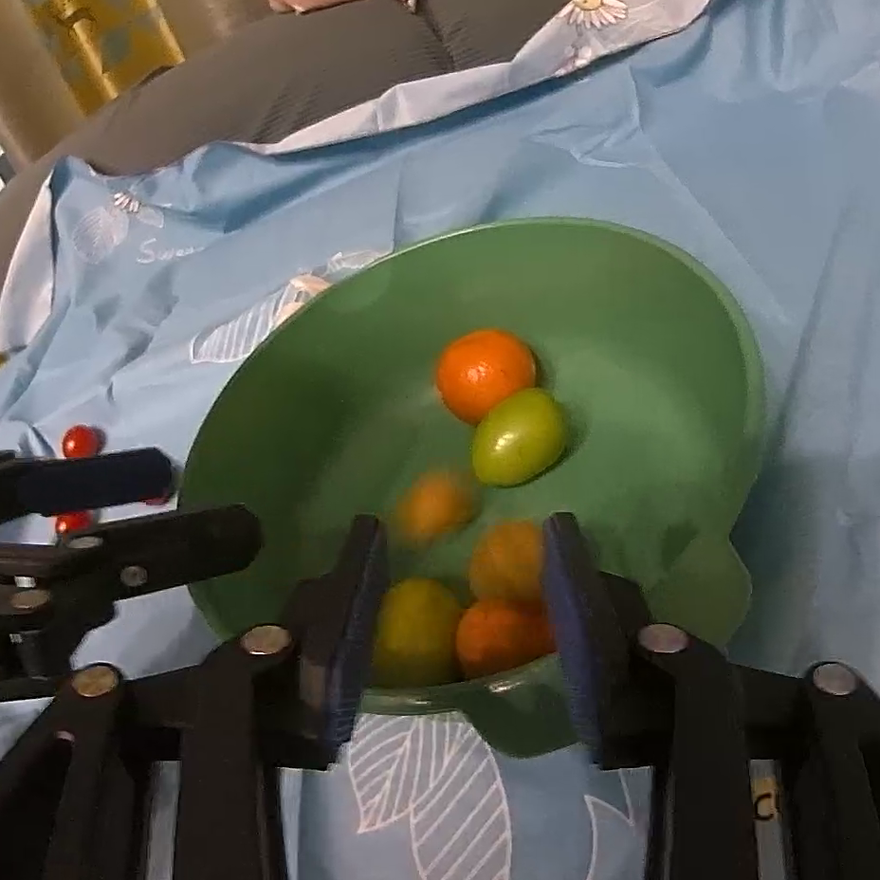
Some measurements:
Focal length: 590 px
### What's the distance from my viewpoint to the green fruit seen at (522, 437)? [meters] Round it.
0.23 meters

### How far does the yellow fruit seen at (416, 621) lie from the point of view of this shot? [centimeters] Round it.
18 centimeters

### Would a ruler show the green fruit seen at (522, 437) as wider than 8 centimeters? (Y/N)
N

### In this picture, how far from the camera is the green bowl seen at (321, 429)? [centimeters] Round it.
27 centimeters

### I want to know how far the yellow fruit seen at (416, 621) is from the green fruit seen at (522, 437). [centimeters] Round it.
8 centimeters

